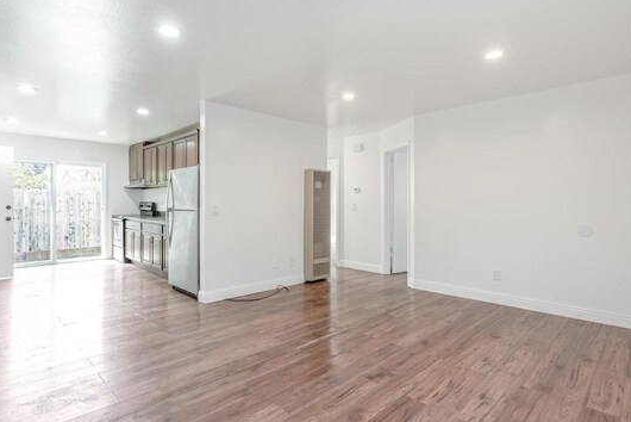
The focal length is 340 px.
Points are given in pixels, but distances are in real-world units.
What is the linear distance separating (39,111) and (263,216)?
347 centimetres

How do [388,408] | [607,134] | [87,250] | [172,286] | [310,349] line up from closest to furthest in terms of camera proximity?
[388,408] < [310,349] < [607,134] < [172,286] < [87,250]

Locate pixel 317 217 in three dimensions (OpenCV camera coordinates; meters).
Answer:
(0.02, 0.10, 5.41)

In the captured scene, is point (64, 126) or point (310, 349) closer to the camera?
point (310, 349)

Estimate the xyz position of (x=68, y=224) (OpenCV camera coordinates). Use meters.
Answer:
(-5.14, 0.28, 6.91)

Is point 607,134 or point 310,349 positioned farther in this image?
point 607,134

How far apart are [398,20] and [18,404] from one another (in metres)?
3.46

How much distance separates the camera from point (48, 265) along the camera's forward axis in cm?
654

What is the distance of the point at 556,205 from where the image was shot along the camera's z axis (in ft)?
12.8

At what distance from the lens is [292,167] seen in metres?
5.19

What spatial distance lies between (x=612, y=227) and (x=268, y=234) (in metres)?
3.89

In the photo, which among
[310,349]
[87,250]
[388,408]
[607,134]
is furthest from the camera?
[87,250]

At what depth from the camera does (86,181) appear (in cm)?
712

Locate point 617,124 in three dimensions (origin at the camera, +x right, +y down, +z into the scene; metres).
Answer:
(3.01, -0.87, 3.54)

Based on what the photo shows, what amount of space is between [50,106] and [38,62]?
1785 millimetres

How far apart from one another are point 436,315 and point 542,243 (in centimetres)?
146

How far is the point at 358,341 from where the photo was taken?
310 centimetres

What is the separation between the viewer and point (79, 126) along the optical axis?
5590 mm

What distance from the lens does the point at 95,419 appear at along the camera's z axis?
1933 millimetres

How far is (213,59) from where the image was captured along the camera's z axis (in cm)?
294

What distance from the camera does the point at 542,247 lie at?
400cm

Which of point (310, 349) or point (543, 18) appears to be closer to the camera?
point (543, 18)

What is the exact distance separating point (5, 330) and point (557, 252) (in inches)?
225
